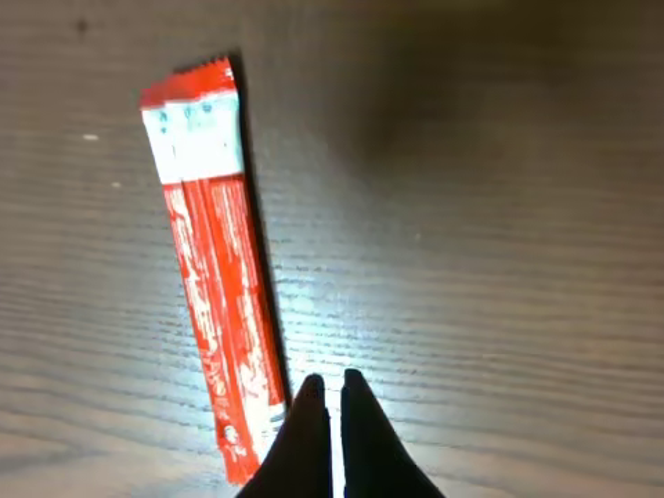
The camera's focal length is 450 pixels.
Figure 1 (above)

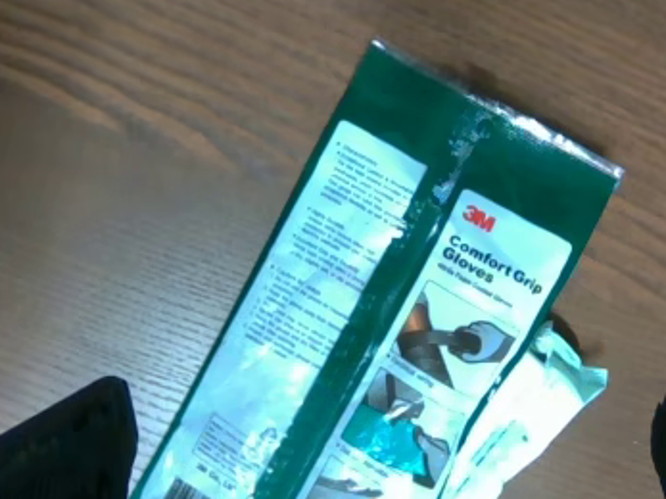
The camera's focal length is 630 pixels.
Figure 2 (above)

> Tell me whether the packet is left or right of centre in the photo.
right
